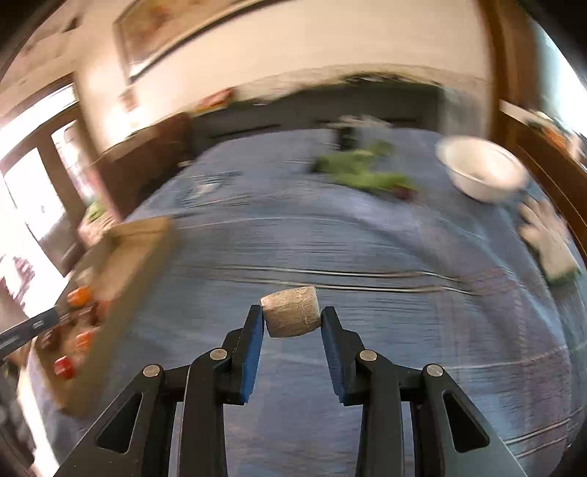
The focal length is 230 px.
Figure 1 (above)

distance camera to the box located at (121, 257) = 31.3 centimeters
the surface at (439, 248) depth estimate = 19.4 centimeters
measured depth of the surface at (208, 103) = 135.6 centimeters
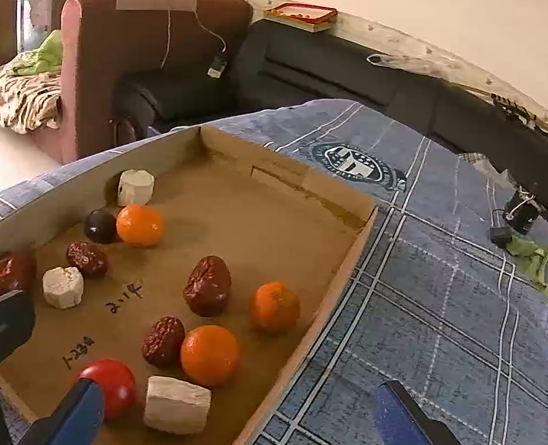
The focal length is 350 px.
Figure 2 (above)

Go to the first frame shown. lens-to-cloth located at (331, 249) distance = 23.0 centimeters
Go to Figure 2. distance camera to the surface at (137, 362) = 17.1 centimeters
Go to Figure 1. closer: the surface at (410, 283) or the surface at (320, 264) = The surface at (410, 283)
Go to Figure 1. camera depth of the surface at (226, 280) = 23.4 centimeters
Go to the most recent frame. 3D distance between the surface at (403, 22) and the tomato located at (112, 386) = 173.3 centimeters
